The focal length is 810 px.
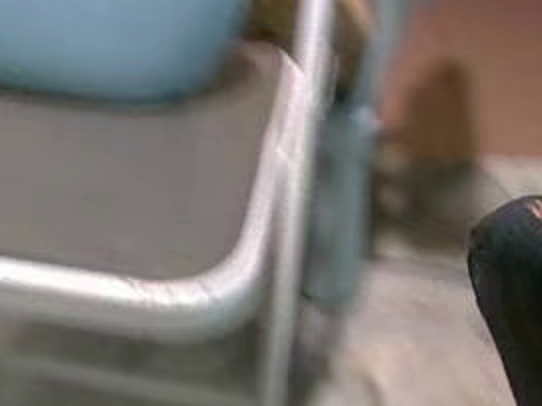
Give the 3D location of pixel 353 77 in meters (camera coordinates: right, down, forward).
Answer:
(0.094, -0.150, 0.973)

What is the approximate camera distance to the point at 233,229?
2.133 feet

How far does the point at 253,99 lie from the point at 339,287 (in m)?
0.406

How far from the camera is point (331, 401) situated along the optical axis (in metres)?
1.026

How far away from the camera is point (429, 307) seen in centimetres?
114.5

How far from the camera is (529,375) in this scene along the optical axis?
0.094m

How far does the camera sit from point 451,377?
1065 mm

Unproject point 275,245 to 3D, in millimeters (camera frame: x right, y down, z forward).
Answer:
(1, 37, 717)

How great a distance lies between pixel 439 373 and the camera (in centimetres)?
106.8

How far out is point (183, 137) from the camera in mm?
736

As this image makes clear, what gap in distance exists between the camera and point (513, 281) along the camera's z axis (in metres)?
0.097

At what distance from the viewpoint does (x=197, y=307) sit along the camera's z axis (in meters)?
0.590

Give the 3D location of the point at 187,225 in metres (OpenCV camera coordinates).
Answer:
(-0.069, 0.018, 0.649)

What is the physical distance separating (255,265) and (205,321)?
0.062 metres
